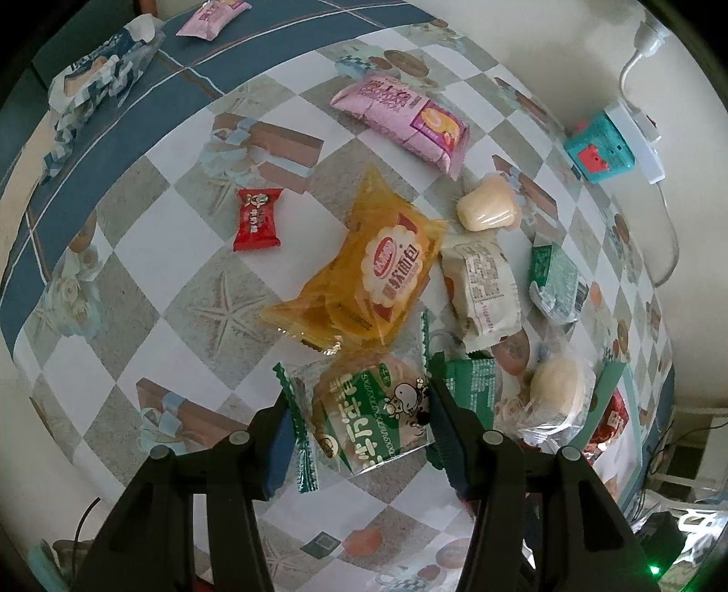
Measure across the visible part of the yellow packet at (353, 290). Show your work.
Real size ≈ 9.1 cm
Opposite edges: (312, 346), (415, 207)
Size in the image = √((415 - 312)² + (346 - 207)²) = 173 px
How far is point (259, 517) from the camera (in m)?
0.140
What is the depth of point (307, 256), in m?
0.165
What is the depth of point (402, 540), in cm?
16.4
